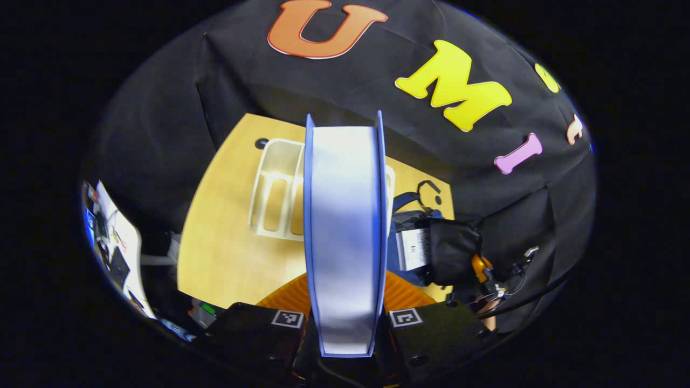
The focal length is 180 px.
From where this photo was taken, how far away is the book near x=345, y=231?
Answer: The camera is 9.3 centimetres from the book near x=345, y=231.
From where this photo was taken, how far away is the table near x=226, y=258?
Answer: The camera is 35.2 centimetres from the table near x=226, y=258.
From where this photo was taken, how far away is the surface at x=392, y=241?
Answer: The camera is 56.4 centimetres from the surface at x=392, y=241.
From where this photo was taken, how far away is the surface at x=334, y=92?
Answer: The camera is 42.8 centimetres from the surface at x=334, y=92.
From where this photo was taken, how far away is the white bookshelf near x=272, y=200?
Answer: The camera is 46.7 centimetres from the white bookshelf near x=272, y=200.
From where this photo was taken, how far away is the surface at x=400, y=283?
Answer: The camera is 10.3 centimetres from the surface at x=400, y=283.
